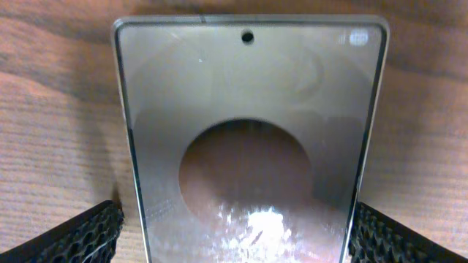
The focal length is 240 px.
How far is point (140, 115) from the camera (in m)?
0.080
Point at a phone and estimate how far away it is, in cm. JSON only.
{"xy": [249, 88], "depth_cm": 7.7}
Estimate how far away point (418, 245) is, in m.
0.063
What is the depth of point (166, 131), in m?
0.080
